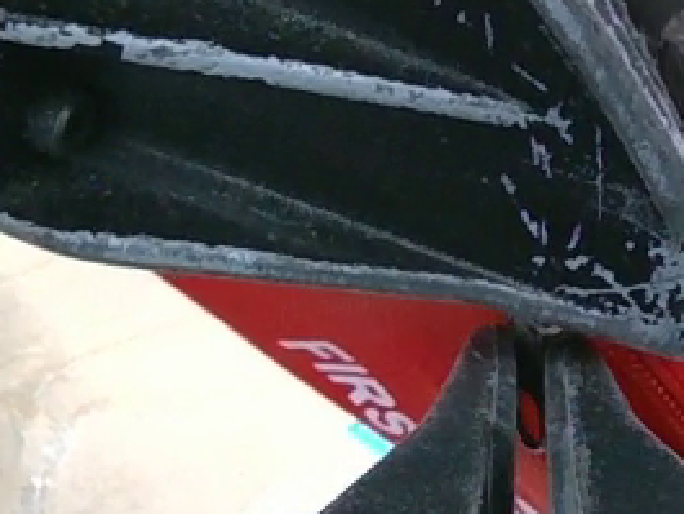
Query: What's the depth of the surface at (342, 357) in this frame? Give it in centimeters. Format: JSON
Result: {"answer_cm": 16.4}
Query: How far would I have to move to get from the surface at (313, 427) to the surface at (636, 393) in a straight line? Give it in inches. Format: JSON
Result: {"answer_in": 11.6}
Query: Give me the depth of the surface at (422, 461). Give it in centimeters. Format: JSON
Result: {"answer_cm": 9.8}
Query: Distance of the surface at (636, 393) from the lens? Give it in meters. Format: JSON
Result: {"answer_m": 0.138}
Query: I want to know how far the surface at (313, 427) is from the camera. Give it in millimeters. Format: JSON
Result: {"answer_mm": 427}
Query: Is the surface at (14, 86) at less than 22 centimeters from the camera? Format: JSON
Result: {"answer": true}
